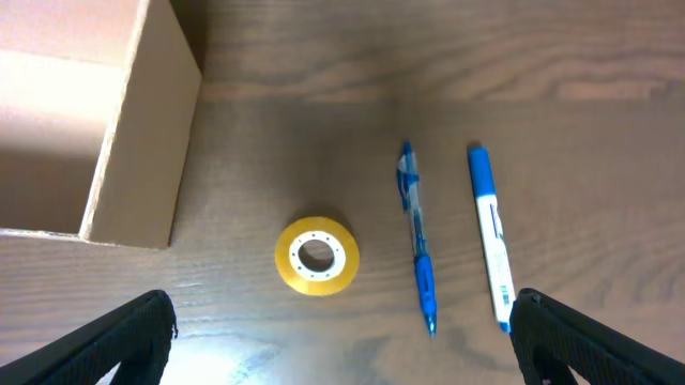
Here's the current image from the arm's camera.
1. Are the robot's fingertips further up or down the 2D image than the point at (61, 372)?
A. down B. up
B.
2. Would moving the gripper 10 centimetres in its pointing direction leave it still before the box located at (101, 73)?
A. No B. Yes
B.
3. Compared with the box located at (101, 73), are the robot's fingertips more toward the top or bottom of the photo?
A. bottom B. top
A.
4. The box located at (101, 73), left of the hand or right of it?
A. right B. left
B.
